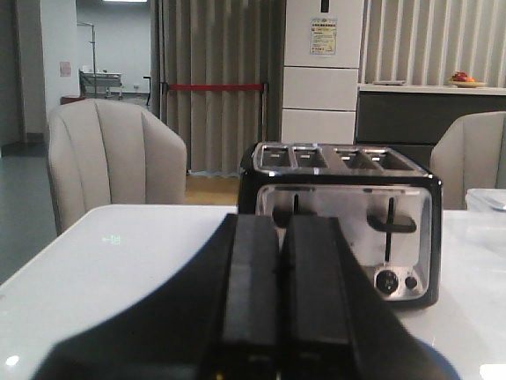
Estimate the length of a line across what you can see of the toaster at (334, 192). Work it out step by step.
Actual size ≈ 31.5 cm
Endpoints: (252, 146), (439, 253)
Size in the image = sqrt((439 - 252)^2 + (253 - 146)^2) = 215 px
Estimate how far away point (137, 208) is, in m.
0.914
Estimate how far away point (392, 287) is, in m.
0.530
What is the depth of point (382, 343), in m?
0.071
